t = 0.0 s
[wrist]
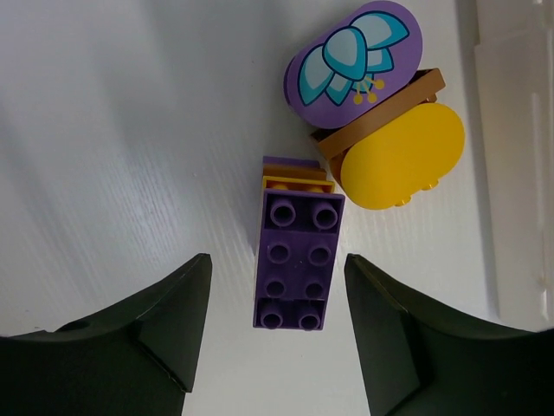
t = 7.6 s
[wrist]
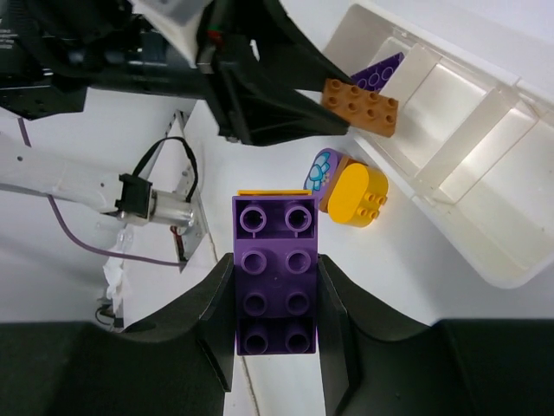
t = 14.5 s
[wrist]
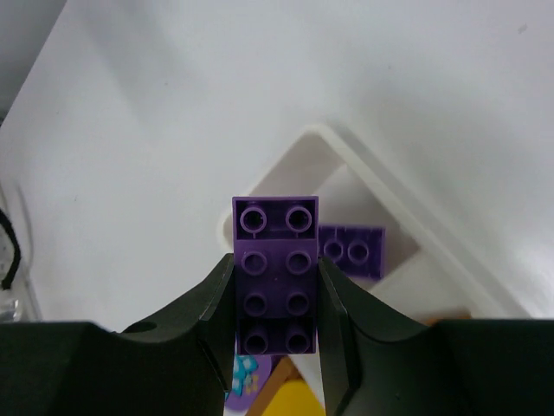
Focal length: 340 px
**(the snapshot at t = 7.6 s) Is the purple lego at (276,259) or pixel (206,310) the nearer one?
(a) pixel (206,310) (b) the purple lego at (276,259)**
(a)

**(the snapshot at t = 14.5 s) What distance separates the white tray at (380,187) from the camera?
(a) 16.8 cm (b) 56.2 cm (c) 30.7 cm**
(a)

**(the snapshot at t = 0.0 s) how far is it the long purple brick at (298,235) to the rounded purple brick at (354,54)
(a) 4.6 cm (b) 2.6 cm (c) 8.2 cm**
(c)

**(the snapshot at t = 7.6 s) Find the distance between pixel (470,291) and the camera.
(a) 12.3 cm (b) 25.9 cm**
(b)

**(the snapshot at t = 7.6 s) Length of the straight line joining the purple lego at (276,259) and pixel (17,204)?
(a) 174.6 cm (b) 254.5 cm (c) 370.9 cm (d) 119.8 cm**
(d)

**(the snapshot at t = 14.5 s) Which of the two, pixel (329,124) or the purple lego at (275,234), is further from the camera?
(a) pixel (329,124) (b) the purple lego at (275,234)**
(a)

